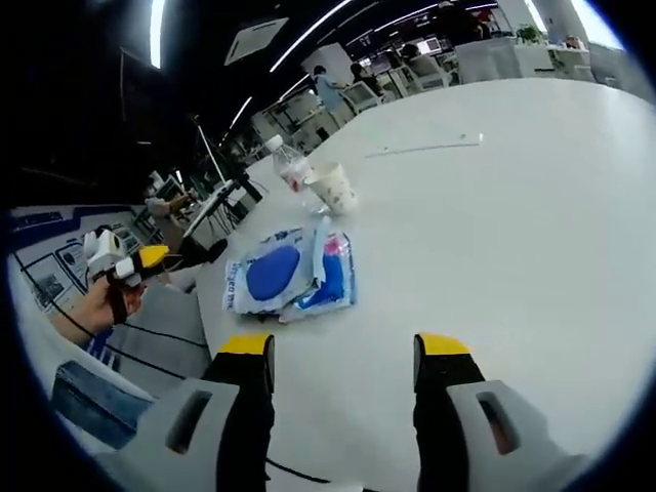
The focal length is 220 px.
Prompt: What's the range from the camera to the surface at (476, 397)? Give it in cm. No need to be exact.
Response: Approx. 5 centimetres

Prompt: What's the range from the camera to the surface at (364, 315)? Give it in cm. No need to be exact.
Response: Approx. 22 centimetres

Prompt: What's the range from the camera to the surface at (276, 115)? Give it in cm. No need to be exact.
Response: Approx. 478 centimetres

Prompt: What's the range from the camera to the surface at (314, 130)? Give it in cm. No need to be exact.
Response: Approx. 463 centimetres

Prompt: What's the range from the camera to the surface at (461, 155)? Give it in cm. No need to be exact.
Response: Approx. 31 centimetres

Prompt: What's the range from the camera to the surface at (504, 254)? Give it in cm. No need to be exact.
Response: Approx. 17 centimetres

